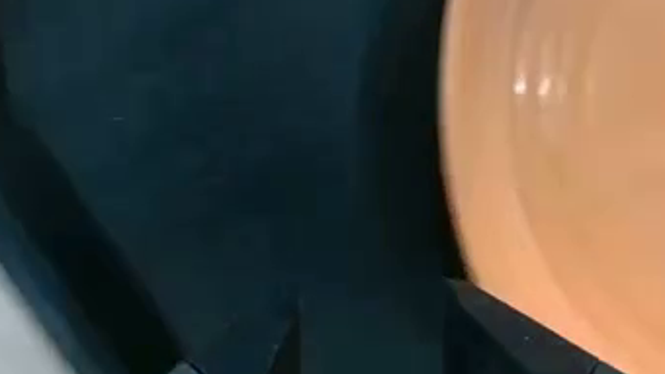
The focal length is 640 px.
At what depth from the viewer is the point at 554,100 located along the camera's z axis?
0.17m

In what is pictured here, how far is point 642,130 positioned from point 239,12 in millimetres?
117

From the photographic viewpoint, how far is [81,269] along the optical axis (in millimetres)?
160

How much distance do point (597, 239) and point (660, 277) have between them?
2.6 centimetres

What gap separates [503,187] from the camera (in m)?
0.16

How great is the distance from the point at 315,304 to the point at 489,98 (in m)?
0.07

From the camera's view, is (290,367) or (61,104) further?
(61,104)

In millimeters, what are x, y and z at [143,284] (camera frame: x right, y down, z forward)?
(-52, 27, 172)

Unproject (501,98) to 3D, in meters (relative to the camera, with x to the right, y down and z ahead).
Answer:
(0.044, -0.023, 0.165)

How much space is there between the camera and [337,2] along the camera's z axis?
173 millimetres

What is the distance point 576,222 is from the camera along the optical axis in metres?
0.17

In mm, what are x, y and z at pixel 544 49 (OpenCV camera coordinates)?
(57, -37, 171)

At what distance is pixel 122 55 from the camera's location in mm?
167

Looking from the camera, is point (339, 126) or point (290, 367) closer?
point (290, 367)

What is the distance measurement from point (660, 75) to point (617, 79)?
0.043 ft

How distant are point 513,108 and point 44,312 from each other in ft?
0.42

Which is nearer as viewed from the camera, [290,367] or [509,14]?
[290,367]

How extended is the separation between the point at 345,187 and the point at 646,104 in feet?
0.29

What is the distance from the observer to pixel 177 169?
17.1cm

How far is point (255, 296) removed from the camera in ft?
0.58

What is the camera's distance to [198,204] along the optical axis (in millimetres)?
173
